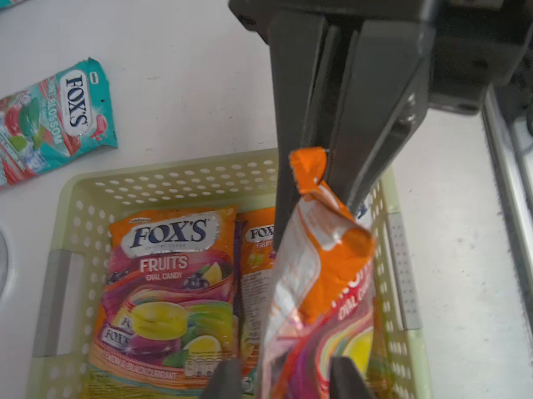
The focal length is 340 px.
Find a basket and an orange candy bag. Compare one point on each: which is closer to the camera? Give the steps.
Basket: pixel (166, 299), depth ≈ 30.7 cm
Orange candy bag: pixel (311, 284), depth ≈ 9.7 cm
Depths: 9.7 < 30.7
Closer to the camera: orange candy bag
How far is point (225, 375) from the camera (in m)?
0.080
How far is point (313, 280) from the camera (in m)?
0.097
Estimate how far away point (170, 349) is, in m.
0.295
